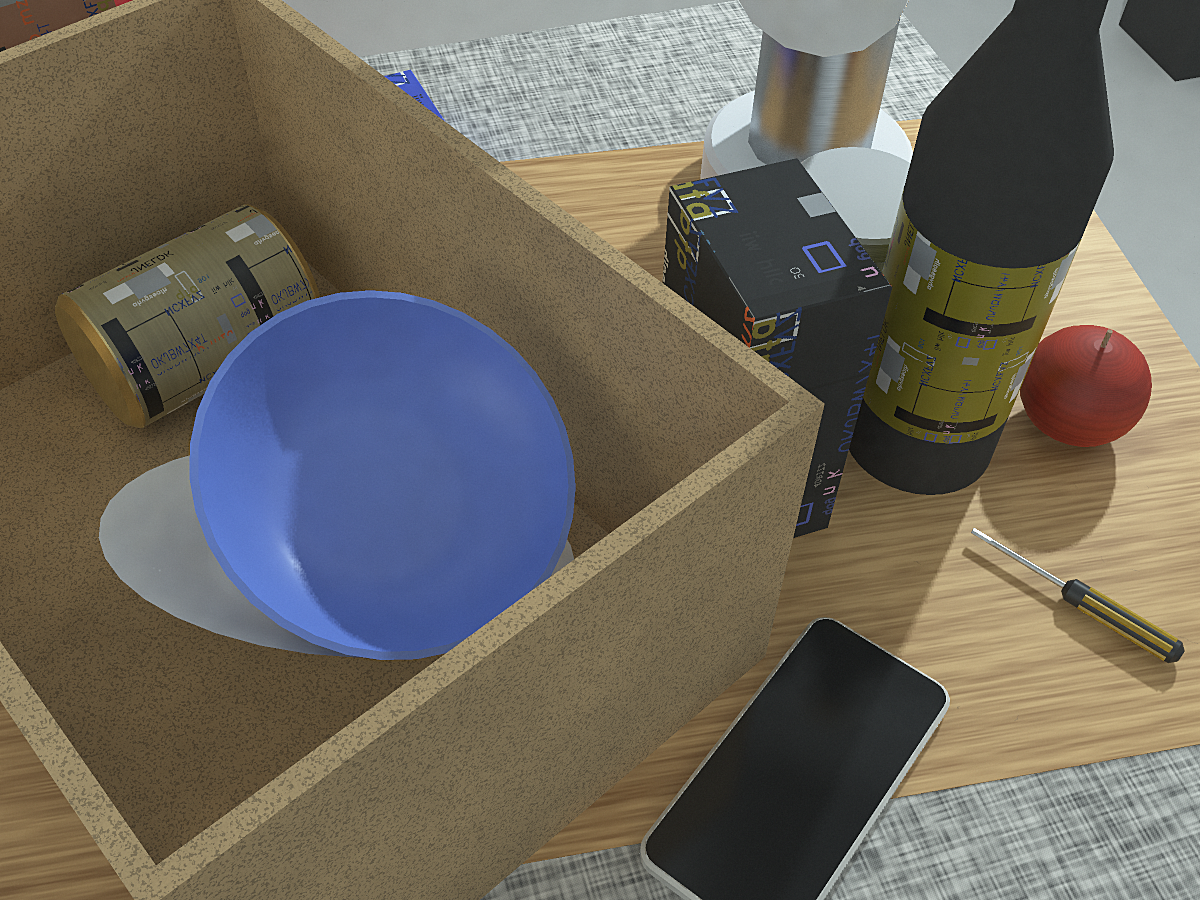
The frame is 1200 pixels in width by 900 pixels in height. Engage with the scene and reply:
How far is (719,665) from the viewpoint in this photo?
20.61 inches

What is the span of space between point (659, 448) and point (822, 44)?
0.254 metres

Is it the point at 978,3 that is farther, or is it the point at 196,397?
the point at 978,3

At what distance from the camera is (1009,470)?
0.633 metres

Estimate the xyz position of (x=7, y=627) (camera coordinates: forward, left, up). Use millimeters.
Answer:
(561, 265, -79)

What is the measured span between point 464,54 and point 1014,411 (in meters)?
0.446

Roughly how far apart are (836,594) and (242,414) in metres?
0.280

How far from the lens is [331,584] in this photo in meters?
0.476

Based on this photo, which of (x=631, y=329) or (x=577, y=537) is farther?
(x=577, y=537)

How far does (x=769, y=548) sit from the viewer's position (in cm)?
48.0

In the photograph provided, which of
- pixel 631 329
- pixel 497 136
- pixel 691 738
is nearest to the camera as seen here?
pixel 631 329

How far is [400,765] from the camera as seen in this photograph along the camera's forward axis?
1.211ft

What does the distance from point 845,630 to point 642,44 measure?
482mm

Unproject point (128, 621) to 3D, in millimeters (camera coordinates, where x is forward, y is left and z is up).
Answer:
(564, 212, -77)

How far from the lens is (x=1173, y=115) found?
2.395 metres

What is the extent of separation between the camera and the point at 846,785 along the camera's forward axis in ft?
1.687

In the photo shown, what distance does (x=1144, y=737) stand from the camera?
54.0cm

